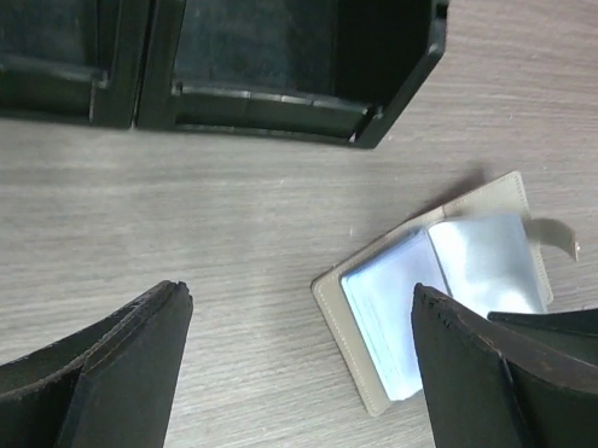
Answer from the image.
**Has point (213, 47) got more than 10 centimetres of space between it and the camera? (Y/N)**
Y.

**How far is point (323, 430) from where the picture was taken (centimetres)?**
Around 28.8 centimetres.

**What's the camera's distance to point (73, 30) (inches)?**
Around 8.1 inches.

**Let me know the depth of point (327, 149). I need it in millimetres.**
Around 270 millimetres.

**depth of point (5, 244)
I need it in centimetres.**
Around 20.6 centimetres.

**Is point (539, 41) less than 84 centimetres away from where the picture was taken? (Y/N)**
Y.

